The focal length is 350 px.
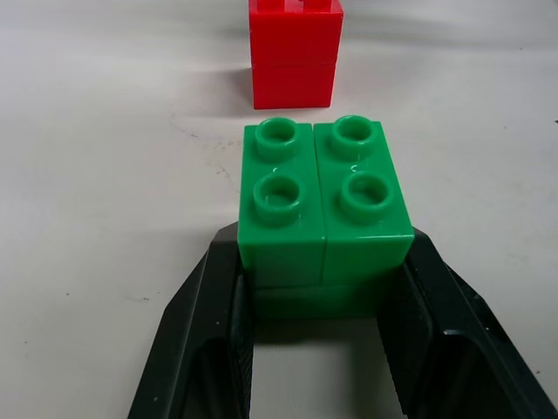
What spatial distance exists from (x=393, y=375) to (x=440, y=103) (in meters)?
0.124

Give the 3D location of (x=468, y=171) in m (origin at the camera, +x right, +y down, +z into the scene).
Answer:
(0.070, -0.015, 0.126)

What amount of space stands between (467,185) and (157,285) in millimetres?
109

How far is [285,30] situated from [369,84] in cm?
5.4

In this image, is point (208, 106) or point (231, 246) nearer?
point (231, 246)

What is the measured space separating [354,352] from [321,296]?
1.6 centimetres

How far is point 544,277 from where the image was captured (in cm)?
9.9

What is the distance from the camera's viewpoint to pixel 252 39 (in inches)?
5.08

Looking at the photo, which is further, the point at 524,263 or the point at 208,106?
the point at 208,106

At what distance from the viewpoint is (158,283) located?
0.098 metres

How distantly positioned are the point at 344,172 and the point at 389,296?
0.096 ft

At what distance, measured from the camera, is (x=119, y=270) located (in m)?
0.101

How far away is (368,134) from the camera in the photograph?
8.1 centimetres

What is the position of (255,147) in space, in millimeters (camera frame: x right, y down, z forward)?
(-6, -15, 83)

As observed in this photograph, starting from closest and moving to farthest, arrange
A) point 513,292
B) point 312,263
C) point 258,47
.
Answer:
point 312,263, point 513,292, point 258,47

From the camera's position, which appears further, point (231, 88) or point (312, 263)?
point (231, 88)

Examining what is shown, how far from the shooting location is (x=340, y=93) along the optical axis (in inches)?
6.23

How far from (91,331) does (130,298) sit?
0.012 meters

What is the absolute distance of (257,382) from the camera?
3.04 inches

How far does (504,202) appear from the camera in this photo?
117mm

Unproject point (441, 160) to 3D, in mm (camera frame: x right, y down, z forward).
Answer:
(62, -19, 130)

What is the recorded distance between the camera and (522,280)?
3.87 inches

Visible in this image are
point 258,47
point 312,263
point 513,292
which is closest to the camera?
point 312,263
